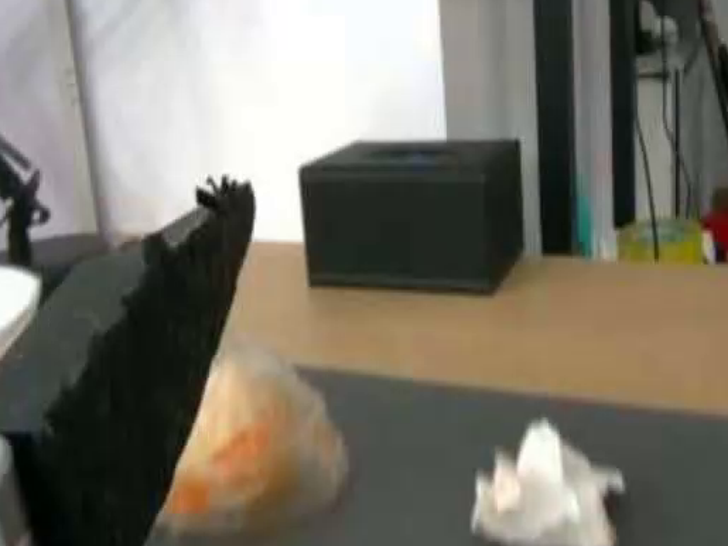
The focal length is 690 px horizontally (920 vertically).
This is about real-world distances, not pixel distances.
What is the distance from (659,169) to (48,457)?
2110 mm

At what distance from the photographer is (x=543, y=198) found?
0.851 metres

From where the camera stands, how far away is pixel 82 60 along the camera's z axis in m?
1.026

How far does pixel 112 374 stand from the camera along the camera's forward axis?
3.51 inches

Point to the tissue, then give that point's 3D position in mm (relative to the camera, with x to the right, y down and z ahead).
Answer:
(543,494), at (88, 81, 332)

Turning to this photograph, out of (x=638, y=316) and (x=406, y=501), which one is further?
(x=638, y=316)

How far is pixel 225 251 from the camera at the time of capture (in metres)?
0.118

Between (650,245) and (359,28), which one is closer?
(359,28)

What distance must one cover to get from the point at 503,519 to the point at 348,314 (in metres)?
0.335

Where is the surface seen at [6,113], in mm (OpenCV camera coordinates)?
(-497, -172, 1062)

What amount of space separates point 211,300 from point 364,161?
580 millimetres

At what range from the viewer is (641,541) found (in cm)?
33.4

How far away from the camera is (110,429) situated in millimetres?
89

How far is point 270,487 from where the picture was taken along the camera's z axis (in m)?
0.383

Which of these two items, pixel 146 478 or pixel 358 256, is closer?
pixel 146 478

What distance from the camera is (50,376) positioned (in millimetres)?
84

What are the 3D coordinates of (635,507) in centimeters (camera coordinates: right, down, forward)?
(14.5, 9.4, 35.6)

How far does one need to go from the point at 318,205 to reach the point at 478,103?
24.3 centimetres
